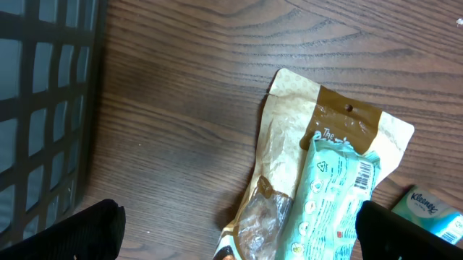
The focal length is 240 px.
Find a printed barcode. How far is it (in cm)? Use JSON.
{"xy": [364, 172], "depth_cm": 21.4}
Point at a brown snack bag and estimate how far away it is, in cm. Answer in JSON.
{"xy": [309, 112], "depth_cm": 21.5}
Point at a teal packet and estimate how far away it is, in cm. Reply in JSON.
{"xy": [340, 172], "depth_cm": 20.5}
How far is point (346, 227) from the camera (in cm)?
21.8
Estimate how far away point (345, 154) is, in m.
0.21
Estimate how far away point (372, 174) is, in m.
0.22
